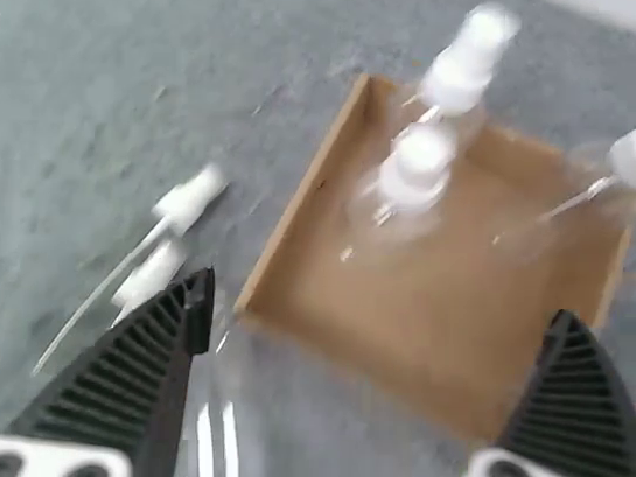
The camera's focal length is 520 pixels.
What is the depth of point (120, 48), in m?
0.451
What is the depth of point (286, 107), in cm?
42.5
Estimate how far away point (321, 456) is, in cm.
31.9
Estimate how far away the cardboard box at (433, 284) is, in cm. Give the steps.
True span ~ 19.4 cm
Edges: (379, 386), (515, 134)
Apparent span = sqrt((515 - 379)**2 + (386 - 134)**2) = 286 px
Distance = focal length * true span / apparent span = 520 * 19.4 / 286 = 35.3 cm
